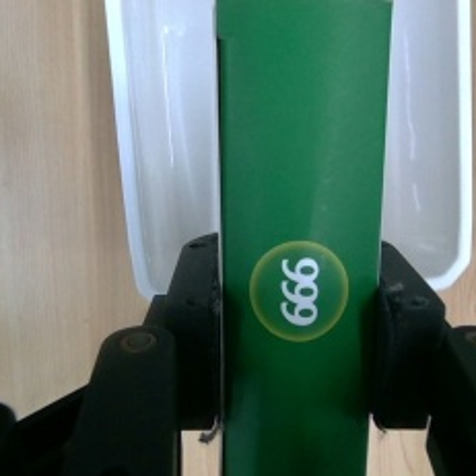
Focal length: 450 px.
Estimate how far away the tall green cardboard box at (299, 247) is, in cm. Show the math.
Physical size: about 2.7 cm
Edges: (223, 247), (378, 247)
Apparent size = 378 - 223 = 155 px
Depth = focal length * physical size / apparent size = 450 * 2.7 / 155 = 7.8 cm
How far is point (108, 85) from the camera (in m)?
0.33
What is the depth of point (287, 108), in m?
0.07
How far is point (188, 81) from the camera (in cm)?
33.6
